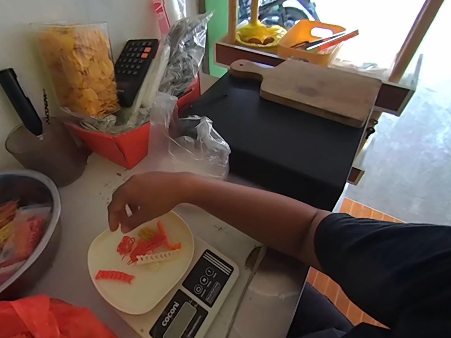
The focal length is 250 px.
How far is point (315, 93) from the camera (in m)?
0.588
